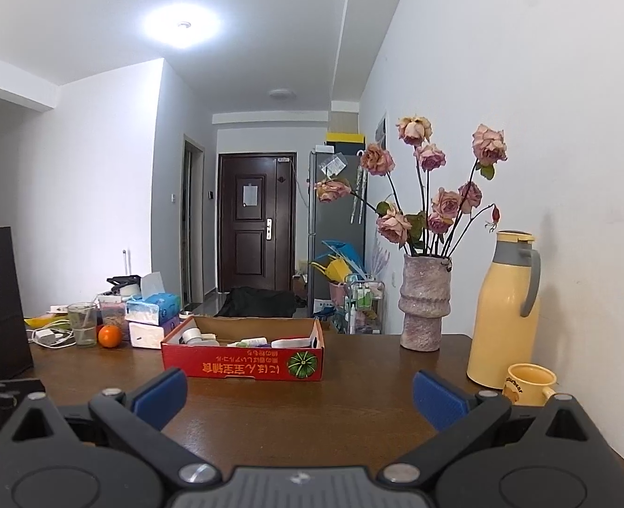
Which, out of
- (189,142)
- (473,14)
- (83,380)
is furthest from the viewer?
(189,142)

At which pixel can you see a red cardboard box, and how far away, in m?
(244, 366), 0.645 m

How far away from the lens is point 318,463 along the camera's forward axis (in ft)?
1.297

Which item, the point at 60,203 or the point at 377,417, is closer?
the point at 377,417

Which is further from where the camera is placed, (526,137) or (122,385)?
(526,137)

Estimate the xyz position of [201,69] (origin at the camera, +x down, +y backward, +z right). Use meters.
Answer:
(-1.993, -3.202, -1.148)

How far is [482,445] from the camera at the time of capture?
0.065 m

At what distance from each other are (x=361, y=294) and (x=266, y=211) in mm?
3122

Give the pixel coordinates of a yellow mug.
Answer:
(529,382)

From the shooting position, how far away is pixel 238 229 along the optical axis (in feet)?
16.777

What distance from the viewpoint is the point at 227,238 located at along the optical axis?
16.785ft

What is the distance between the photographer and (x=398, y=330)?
6.726 ft

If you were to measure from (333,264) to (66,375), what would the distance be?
102.34 inches

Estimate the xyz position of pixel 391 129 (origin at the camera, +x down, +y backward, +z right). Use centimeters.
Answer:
(-87.6, -228.5, 55.6)

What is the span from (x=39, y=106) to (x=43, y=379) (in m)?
3.701

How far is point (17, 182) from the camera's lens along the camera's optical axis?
2.835 metres

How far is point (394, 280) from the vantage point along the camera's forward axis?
2246 millimetres

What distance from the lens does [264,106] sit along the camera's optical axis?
4.527 metres

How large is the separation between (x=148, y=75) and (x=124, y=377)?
10.533ft
